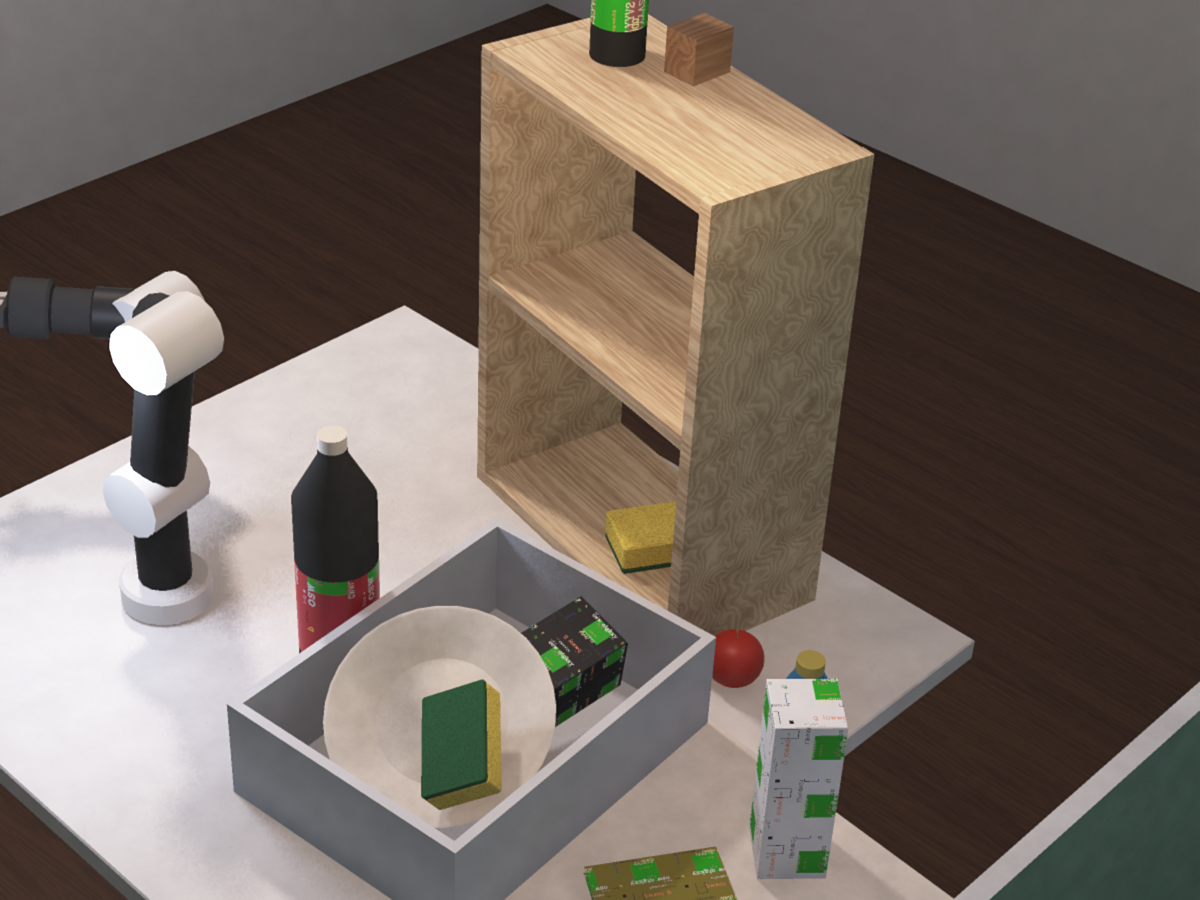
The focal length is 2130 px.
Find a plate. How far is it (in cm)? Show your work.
Location: (423, 668)
Edge pixels: (352, 648), (538, 769)
Span in pixels = √((538 − 352)² + (769 − 648)²) = 222 px
Physical span ≈ 22.7 cm
Depth = focal length × physical span / span in pixels = 2130 × 22.7 / 222 = 217.8 cm
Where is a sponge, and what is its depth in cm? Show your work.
Location: (461, 745)
Edge pixels: (459, 686), (461, 803)
Span in pixels = √((461 − 459)² + (803 − 686)²) = 117 px
Physical span ≈ 11.5 cm
Depth = focal length × physical span / span in pixels = 2130 × 11.5 / 117 = 209.4 cm
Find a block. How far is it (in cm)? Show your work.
Location: (698, 49)
Edge pixels: (696, 84), (701, 14)
Span in pixels = √((701 − 696)² + (84 − 14)²) = 70 px
Physical span ≈ 7.5 cm
Depth = focal length × physical span / span in pixels = 2130 × 7.5 / 70 = 228.2 cm
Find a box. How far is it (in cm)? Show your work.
Location: (797, 778)
Edge pixels: (755, 774), (839, 784)
Span in pixels = √((839 − 755)² + (784 − 774)²) = 85 px
Physical span ≈ 8.5 cm
Depth = focal length × physical span / span in pixels = 2130 × 8.5 / 85 = 213.0 cm
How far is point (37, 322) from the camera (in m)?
2.403
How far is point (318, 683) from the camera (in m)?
2.171
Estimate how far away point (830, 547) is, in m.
3.658
